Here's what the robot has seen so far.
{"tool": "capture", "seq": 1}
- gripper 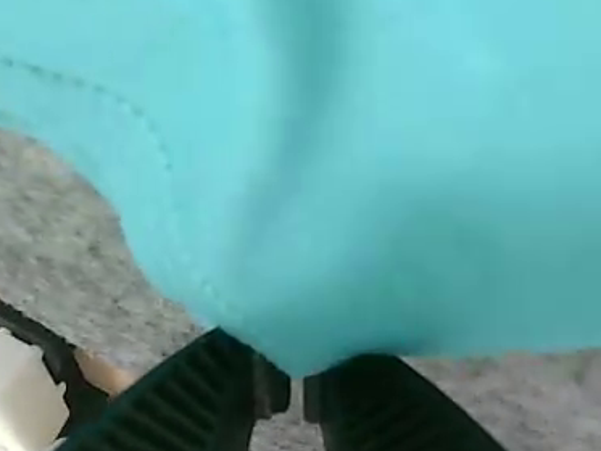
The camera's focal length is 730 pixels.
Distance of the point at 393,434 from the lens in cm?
About 9.9 centimetres.
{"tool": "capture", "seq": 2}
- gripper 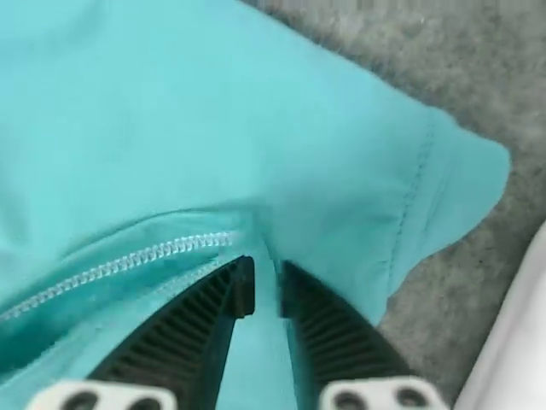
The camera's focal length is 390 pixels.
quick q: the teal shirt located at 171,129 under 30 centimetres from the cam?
Yes.
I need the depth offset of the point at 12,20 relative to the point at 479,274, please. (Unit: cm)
About -3.9 centimetres.
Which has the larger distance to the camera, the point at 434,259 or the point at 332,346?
The point at 434,259.
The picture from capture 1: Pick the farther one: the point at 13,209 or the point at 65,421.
The point at 65,421.
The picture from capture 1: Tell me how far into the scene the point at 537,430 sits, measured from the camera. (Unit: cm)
About 13.0 centimetres.
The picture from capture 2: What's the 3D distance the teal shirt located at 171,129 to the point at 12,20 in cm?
About 6.0 centimetres.
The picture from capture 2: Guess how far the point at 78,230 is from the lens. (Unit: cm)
About 13.4 centimetres.
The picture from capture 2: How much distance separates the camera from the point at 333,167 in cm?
About 13.2 centimetres.
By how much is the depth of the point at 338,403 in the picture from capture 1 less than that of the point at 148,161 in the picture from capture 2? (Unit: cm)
2.3 centimetres.
